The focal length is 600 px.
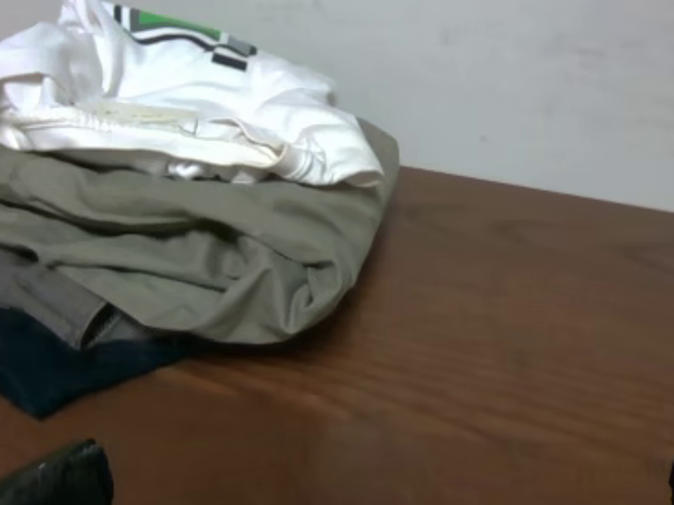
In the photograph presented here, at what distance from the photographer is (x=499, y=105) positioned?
1.865ft

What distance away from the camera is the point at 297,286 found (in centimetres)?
29.5

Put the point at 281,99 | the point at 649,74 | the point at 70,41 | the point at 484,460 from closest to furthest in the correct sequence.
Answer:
the point at 484,460 < the point at 70,41 < the point at 281,99 < the point at 649,74

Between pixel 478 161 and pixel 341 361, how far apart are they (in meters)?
0.323

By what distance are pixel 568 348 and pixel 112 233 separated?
0.288 metres

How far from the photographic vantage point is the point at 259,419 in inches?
12.42

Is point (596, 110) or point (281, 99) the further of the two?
point (596, 110)

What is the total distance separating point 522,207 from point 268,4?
0.308 meters

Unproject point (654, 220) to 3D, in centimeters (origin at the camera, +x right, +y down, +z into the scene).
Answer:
(31.7, -3.2, 56.4)

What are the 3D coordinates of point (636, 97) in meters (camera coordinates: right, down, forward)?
(0.284, -0.147, 0.538)

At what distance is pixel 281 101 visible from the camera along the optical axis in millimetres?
433

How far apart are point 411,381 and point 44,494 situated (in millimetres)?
283

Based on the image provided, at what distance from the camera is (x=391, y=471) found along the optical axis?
29.3 cm

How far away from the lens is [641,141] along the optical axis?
0.557 metres

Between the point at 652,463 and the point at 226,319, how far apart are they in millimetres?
240

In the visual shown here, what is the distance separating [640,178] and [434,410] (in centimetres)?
38.9

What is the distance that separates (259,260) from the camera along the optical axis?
0.954 feet

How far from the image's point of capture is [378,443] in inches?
12.09

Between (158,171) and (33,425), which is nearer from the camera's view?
(33,425)

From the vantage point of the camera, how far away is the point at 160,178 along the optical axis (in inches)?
13.33

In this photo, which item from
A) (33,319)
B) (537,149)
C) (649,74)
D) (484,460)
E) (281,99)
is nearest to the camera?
(484,460)

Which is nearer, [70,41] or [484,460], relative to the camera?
[484,460]

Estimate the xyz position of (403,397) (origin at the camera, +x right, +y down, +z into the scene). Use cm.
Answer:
(3.8, 8.3, 33.5)
